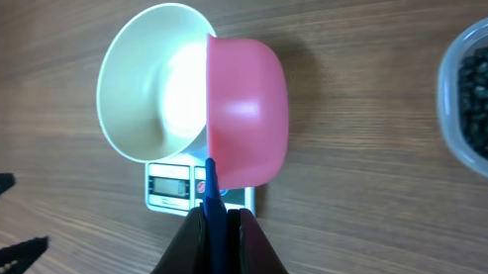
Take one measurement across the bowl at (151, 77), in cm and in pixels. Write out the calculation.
Physical span ≈ 16.6 cm
Edge pixels: (147, 161), (160, 5)
Span in the image = √((160 - 147)² + (161 - 5)²) = 157 px
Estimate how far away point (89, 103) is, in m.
0.536
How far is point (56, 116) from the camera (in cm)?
57.8
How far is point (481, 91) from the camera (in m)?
0.230
